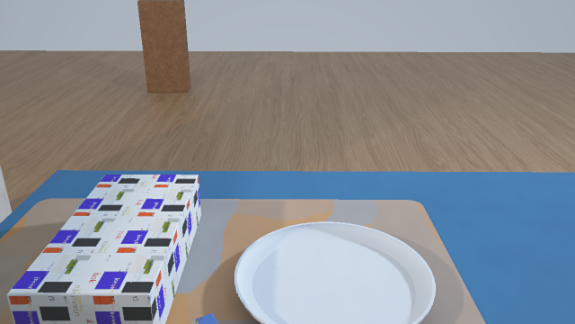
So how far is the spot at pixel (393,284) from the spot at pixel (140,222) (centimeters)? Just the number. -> 19.8
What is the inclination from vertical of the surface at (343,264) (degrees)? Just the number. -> 90
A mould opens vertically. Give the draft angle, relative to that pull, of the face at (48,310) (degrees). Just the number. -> 0
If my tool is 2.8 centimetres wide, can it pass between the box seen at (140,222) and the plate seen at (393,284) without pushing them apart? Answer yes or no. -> yes
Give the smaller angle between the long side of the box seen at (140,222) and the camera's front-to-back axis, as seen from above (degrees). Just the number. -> 0
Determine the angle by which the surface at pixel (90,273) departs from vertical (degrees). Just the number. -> 90
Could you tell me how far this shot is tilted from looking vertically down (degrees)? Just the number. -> 67
